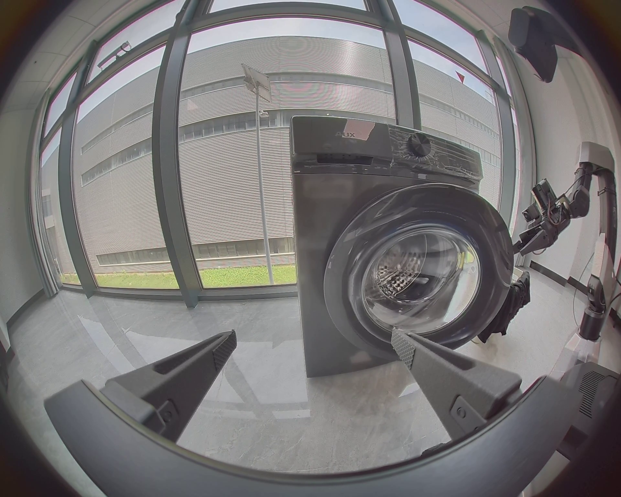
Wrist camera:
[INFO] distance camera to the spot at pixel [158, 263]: 99.0 centimetres
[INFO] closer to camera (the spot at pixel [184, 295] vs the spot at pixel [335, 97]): The spot at pixel [335, 97]
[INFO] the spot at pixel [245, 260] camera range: 108.0 centimetres
